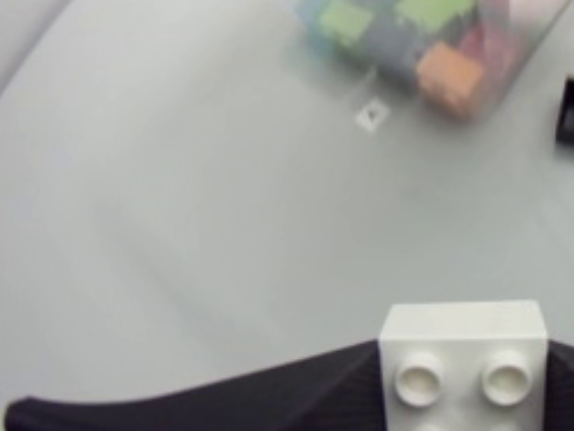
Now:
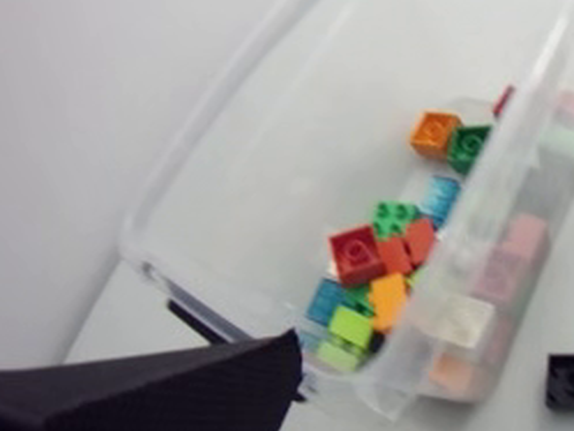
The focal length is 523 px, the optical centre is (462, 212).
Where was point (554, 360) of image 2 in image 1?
[571, 86]
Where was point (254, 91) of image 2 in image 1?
out of view
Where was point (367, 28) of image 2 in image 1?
out of view
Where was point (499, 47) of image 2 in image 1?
out of view
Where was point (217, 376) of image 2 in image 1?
on the gripper
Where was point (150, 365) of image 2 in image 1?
on the gripper
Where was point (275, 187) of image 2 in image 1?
out of view
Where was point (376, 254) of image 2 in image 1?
out of view
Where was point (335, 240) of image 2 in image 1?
out of view
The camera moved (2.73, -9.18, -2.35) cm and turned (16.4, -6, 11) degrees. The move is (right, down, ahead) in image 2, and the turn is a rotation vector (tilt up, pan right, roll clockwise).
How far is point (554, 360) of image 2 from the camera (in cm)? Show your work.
In image 1: (571, 86)
Lens distortion: too large to triangulate
Depth ≈ 29.8 cm
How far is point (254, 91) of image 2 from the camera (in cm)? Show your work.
In image 1: out of view, so can't triangulate
Depth ≈ 28.7 cm
